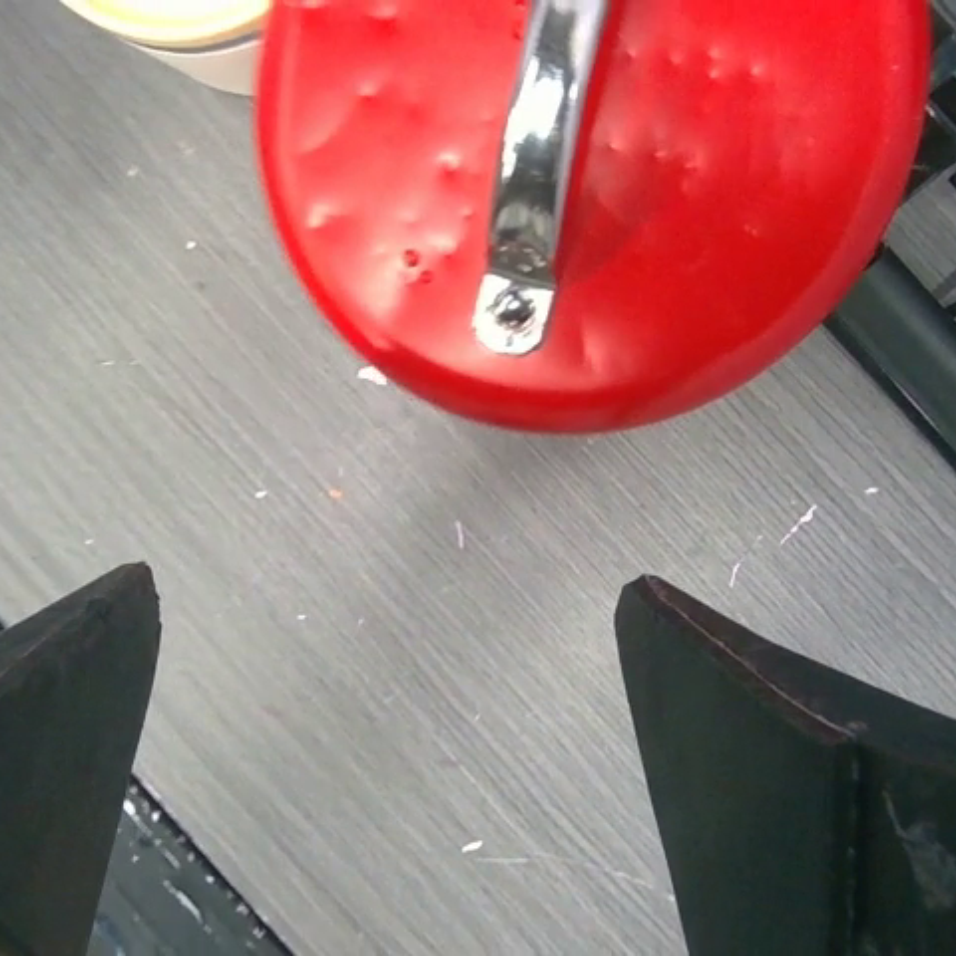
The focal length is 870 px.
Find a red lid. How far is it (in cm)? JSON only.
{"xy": [755, 94], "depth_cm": 12.7}
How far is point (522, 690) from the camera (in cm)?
31.8
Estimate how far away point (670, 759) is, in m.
0.121
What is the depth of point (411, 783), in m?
0.335
